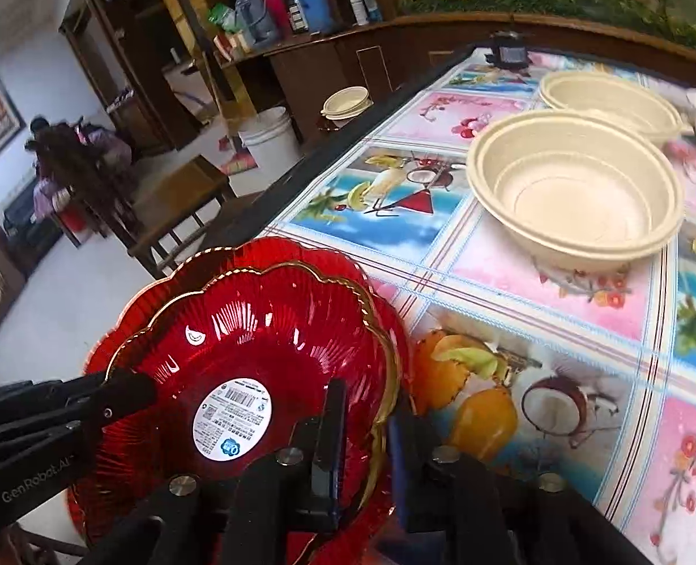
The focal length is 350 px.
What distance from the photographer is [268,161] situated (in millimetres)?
1841

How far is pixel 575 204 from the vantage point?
20.6 centimetres

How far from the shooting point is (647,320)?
13.9 cm

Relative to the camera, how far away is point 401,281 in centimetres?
21.0

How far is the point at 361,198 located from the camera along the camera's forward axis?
278mm

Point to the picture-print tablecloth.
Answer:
(662, 390)

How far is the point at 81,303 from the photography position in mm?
1928

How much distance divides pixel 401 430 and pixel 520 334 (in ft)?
0.353

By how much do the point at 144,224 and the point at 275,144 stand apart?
37.16 inches

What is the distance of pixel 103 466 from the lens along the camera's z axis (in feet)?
0.423

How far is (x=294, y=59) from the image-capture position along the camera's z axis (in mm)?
1333

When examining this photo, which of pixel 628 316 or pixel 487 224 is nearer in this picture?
pixel 628 316

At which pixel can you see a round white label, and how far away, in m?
[233, 421], 0.155 m

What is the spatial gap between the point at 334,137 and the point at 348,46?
1.157 m

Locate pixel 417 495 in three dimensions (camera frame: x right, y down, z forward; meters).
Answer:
(0.015, 0.047, 0.066)

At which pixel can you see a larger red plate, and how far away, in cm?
[136,305], 19.0 cm

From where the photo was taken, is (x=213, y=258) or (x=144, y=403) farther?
(x=213, y=258)

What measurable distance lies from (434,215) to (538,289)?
94mm

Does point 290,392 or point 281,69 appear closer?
point 290,392

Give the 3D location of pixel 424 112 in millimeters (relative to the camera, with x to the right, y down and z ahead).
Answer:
(85, -194, 358)
